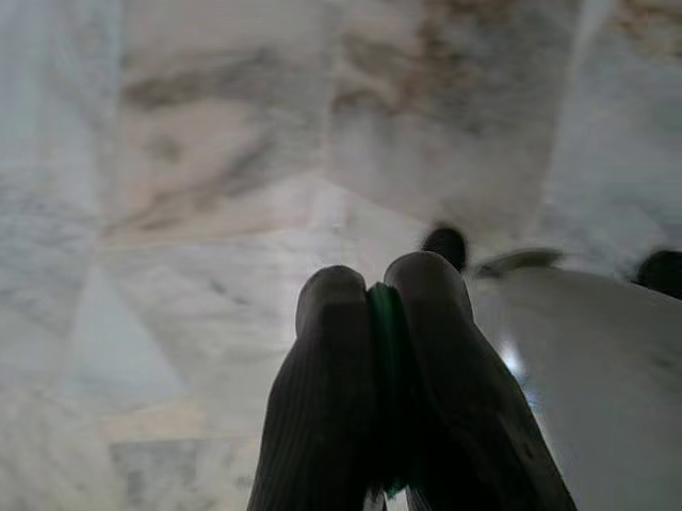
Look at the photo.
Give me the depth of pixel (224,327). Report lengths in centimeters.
66.0 cm

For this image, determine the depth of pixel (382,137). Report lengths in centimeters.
60.1 cm

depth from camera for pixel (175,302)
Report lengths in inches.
25.9 in

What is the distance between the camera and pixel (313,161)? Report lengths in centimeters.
61.1 cm

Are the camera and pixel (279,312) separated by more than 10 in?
yes

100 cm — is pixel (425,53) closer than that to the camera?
yes

